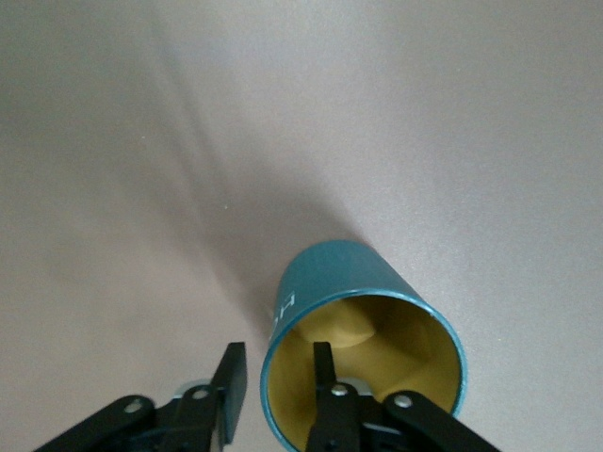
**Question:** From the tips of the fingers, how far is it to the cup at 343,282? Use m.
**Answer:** 0.047

